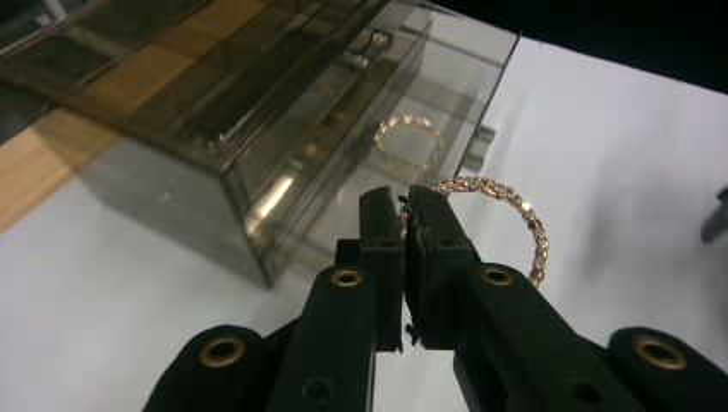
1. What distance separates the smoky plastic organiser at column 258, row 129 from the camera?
~0.142 m
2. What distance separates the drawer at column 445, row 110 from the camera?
~0.304 m
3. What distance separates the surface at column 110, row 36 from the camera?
~0.194 m
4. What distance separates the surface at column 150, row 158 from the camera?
~0.145 m
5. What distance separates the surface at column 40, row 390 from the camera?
~0.181 m
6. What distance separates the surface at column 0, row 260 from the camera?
~0.217 m
